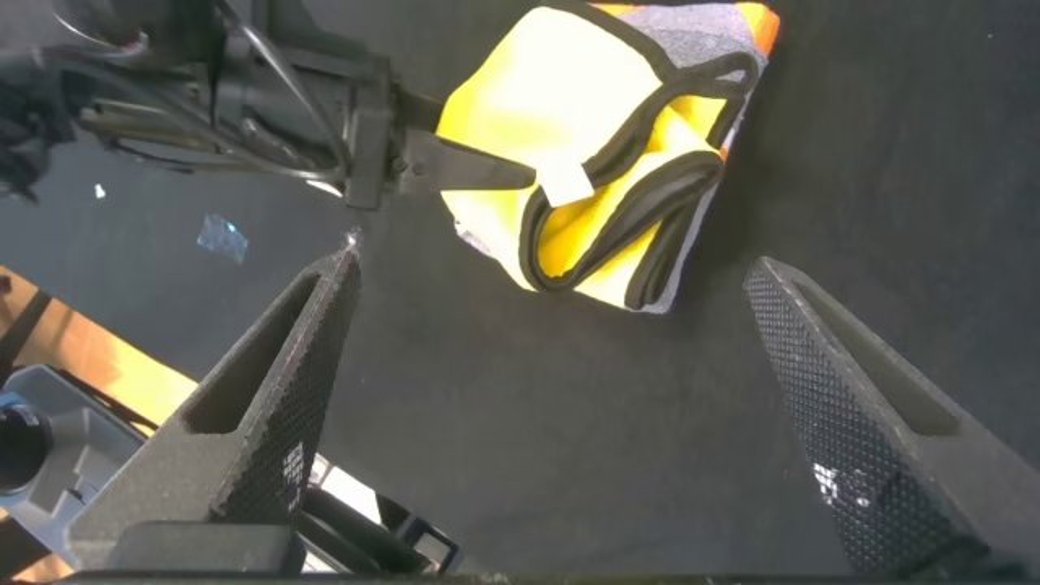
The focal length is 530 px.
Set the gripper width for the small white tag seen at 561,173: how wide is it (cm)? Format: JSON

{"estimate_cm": 2.3}

